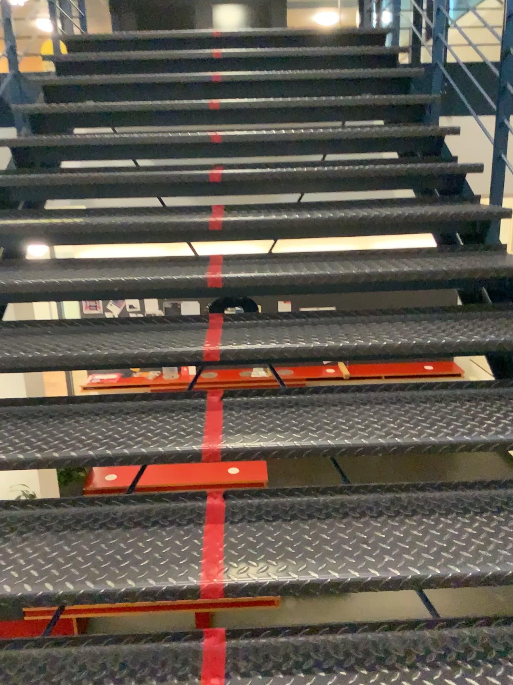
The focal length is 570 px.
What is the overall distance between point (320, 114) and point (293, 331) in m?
1.53

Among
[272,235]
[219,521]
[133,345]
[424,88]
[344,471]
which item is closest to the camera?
[219,521]

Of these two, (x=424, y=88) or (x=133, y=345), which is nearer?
(x=133, y=345)

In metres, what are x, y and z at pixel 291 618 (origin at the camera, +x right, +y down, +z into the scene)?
(0.08, 0.61, 1.27)

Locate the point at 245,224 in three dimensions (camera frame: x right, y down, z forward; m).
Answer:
(-0.04, -0.49, 2.34)

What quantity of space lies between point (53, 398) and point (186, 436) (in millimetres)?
485

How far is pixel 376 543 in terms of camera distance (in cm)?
132

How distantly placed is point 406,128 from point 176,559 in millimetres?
2372

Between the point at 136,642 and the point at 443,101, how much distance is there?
2.77 meters

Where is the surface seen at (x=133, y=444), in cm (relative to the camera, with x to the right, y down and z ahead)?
(-32, 26, 148)

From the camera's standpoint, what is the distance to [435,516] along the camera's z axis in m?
1.42

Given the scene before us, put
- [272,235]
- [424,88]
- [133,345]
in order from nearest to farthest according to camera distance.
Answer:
1. [133,345]
2. [272,235]
3. [424,88]

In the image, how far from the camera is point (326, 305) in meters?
2.03

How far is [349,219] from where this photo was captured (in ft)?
7.52

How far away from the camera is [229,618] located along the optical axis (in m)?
1.25

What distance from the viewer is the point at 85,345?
5.71 ft

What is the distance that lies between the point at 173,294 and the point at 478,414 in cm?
108

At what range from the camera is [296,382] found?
1.75 metres

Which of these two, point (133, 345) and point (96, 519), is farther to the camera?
point (133, 345)

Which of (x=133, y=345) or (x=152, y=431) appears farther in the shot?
(x=133, y=345)

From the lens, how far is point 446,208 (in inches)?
90.7

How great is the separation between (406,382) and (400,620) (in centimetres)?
69

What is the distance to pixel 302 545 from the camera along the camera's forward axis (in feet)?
4.31
